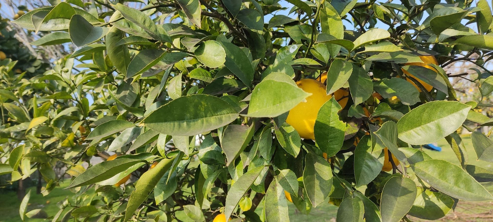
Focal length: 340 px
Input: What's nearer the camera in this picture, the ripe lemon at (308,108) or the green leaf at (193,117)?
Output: The green leaf is closer to the camera.
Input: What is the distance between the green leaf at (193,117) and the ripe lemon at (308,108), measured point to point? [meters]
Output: Roughly 0.201 meters in a straight line.
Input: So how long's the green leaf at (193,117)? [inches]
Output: around 3.2 inches
